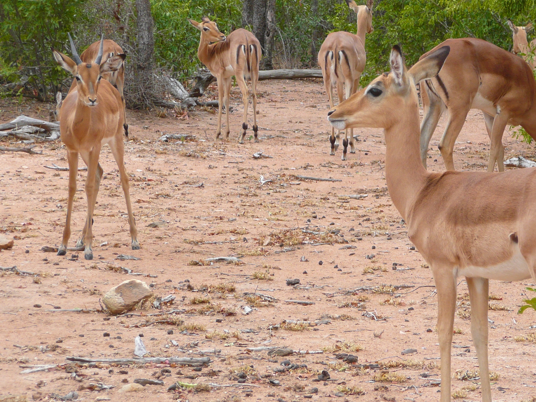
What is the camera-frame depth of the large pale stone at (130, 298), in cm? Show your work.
Edges: (107, 309), (145, 283)
Actual size across the view ≈ 33.5 cm
Size in pixels = √((145 − 107)² + (309 − 283)²) = 46 px
Focal length ≈ 1500 px
Distance from the camera = focal length × actual size ÷ size in pixels = 1500 × 33.5 ÷ 46 = 1092.4 cm
